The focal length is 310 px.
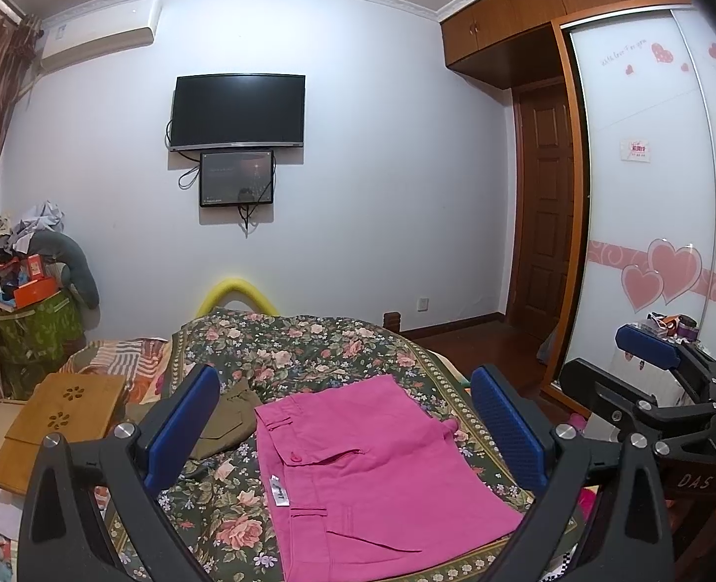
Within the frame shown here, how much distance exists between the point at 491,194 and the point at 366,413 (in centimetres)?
219.5

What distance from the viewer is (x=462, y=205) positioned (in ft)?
6.91

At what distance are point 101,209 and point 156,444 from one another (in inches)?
72.13

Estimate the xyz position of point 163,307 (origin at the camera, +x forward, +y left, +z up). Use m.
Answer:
(1.486, 1.110, -0.106)

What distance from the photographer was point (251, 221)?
1572mm

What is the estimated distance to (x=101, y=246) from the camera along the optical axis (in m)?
1.24

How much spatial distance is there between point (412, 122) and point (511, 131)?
102.3 cm

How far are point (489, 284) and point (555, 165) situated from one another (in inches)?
45.16

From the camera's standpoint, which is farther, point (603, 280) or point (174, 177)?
point (174, 177)

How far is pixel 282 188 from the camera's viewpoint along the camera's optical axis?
1588mm

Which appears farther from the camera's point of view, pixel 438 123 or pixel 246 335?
pixel 438 123

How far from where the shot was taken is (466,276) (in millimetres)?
2302

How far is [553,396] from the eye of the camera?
133.0 centimetres

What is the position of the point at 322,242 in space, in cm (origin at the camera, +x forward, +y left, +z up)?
(176.5, 20.7, 28.5)

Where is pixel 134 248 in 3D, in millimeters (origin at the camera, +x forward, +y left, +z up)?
(1337, 1231, 223)

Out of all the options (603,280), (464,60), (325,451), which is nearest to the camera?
(325,451)

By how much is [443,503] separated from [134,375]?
995mm

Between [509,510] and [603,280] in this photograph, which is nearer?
[509,510]

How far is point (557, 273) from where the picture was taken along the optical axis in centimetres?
191.8

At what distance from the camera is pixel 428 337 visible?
2.25m

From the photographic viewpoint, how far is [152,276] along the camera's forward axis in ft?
4.65

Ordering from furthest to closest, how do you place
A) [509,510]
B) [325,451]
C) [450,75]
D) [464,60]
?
1. [450,75]
2. [464,60]
3. [325,451]
4. [509,510]

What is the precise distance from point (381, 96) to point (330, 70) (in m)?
0.38
